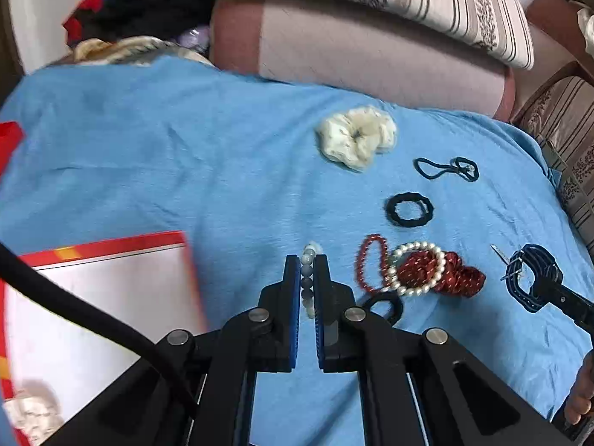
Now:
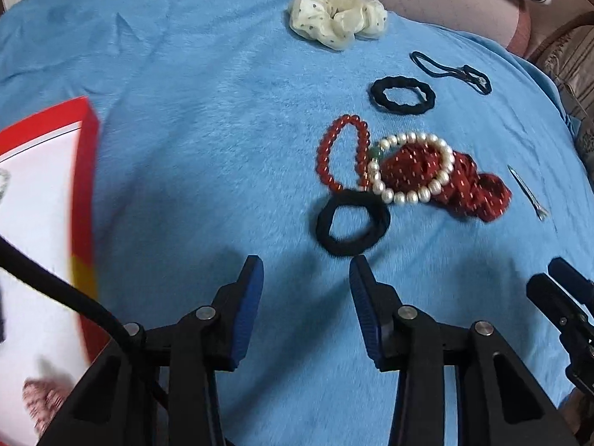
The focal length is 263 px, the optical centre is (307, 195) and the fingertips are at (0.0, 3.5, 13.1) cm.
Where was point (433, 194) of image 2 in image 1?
[431, 287]
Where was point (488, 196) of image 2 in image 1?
[468, 282]
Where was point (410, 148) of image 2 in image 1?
[416, 256]
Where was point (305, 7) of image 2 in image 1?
[333, 133]
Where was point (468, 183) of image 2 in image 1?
[454, 278]
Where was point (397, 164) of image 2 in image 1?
[407, 269]
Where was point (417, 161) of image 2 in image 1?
[420, 267]
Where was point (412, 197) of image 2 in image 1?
[417, 291]
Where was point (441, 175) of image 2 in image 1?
[436, 275]
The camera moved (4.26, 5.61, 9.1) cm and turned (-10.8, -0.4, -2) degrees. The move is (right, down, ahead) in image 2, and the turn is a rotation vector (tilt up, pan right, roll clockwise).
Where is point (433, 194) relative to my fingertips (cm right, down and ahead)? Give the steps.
Same point in image 1: (431, 287)
Lens distortion: too large to triangulate
Estimated depth: about 16.5 cm
Right of the camera: about 8.6 cm
Down from the camera: about -0.1 cm
Offset = (right, down, depth) - fingertips = (8.6, -0.1, 16.5) - (0.0, 3.5, 13.1) = (8.6, -3.6, 3.4) cm
Between the fingers? no
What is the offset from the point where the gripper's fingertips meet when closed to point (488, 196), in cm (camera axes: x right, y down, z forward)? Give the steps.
Same point in image 1: (468, 282)
Lens distortion: too large to triangulate
Estimated depth: about 16.4 cm
Right of the camera: about 13.6 cm
Down from the camera: about 0.1 cm
Offset = (right, down, depth) - fingertips = (13.6, 0.1, 16.4) - (0.0, 3.5, 13.1) = (13.6, -3.4, 3.3) cm
Between the fingers? no
